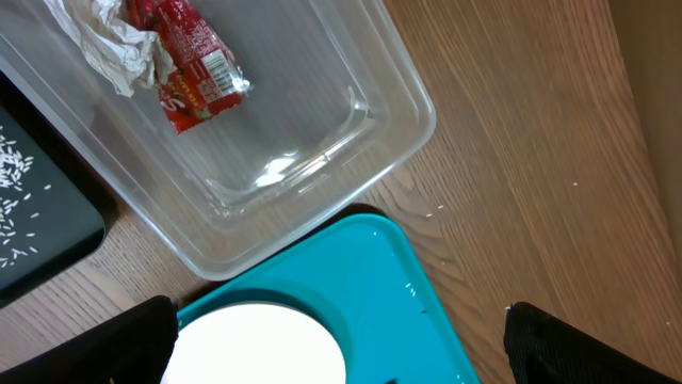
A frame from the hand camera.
Prompt: The red wrapper: still ahead of the fingertips after they advance 18 inches in the direction they face? Reply YES or NO.
Response: NO

Prompt: In this picture, the red wrapper is left of the gripper or right?
Response: left

Prompt: Tool frame: the red wrapper's up/down offset from the tool axis?
Response: up: 1.2 inches

